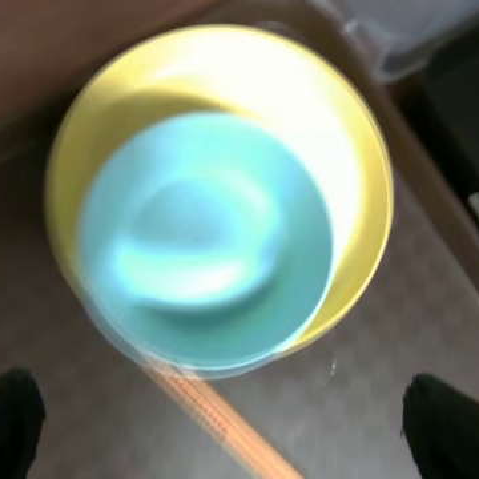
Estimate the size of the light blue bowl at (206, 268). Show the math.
True size ≈ 11.8 cm
Edges: (84, 209), (332, 273)
Size in pixels = √((332 − 84)² + (273 − 209)²) = 256 px
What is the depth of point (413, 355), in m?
0.25
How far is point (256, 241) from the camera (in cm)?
24.8
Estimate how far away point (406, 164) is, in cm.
26.2
